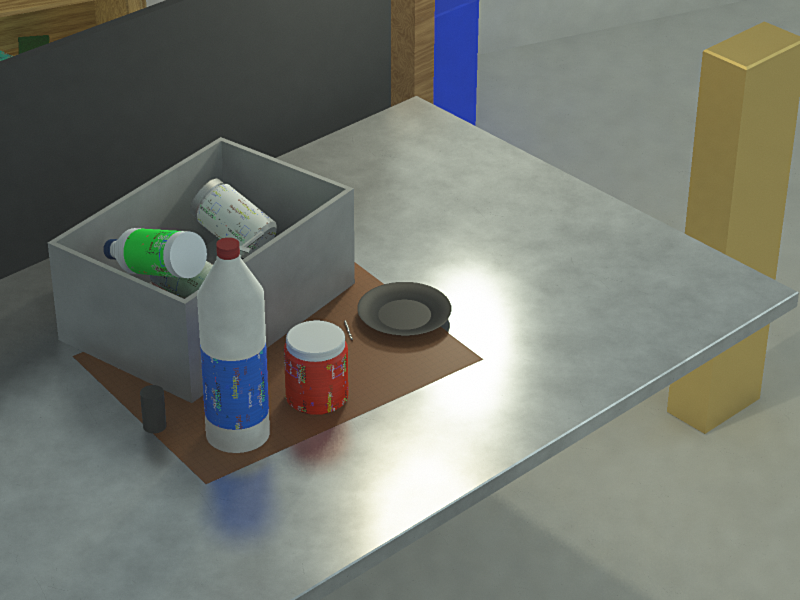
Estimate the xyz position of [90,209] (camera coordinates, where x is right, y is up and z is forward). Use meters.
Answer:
(-0.505, 0.148, 3.244)

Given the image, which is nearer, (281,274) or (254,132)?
(281,274)

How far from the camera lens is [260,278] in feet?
9.323

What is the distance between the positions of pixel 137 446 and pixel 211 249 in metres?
0.499

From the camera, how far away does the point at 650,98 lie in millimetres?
5435

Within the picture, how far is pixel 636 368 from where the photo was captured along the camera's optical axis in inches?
113.39

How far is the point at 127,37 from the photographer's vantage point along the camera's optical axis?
3.145m

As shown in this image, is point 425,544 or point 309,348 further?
point 425,544

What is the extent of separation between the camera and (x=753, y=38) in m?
3.814

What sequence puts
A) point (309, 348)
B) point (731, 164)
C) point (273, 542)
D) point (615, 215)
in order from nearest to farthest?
1. point (273, 542)
2. point (309, 348)
3. point (615, 215)
4. point (731, 164)

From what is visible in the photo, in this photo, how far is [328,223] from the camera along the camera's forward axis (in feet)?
9.647

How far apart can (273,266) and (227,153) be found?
0.994ft

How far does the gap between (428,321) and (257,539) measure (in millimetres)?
538

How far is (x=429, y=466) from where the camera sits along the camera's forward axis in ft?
8.832

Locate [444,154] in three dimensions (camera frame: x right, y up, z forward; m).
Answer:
(0.076, 0.248, 3.390)

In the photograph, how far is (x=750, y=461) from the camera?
13.550 feet

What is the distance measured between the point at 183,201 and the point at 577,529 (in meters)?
1.280
